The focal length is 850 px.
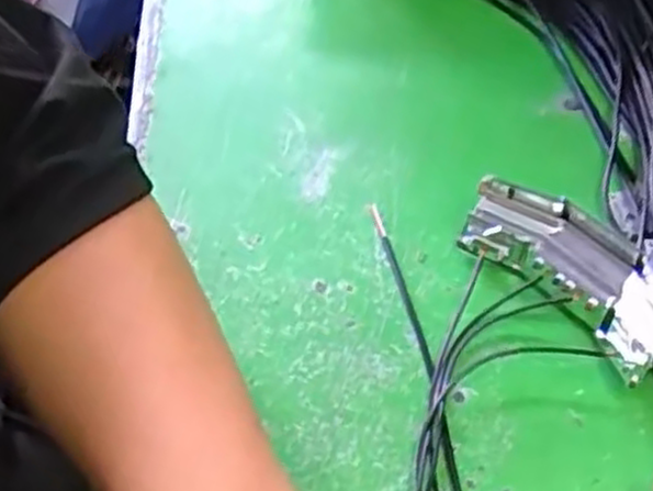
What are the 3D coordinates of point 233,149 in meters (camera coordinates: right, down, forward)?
(-0.045, -0.046, 0.418)

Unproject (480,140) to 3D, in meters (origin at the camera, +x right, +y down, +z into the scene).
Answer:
(0.075, -0.051, 0.413)

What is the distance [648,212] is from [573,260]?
4.9cm

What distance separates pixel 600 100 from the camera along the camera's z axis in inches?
16.06

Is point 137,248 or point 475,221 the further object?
point 475,221

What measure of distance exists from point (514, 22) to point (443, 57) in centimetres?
4.1

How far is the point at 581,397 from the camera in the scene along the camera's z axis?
12.39 inches

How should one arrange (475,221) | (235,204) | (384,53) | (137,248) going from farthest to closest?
(384,53) > (235,204) > (475,221) > (137,248)

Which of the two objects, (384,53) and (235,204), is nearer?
(235,204)

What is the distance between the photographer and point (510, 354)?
1.072 ft

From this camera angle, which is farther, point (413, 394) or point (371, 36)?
point (371, 36)

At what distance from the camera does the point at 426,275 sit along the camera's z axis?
1.176 ft

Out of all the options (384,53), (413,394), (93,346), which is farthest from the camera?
(384,53)

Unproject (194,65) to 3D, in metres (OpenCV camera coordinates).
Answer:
(-0.071, -0.097, 0.467)

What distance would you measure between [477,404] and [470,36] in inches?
8.99

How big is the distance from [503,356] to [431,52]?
0.20 meters

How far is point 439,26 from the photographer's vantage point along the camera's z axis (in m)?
0.47

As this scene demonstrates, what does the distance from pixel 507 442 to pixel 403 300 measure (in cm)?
7.4

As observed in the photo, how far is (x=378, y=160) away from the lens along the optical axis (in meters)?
0.41

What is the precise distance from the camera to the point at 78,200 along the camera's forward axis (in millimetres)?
295

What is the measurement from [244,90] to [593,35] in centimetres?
18.0

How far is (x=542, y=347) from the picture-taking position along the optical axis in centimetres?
32.7

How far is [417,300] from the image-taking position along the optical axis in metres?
0.35
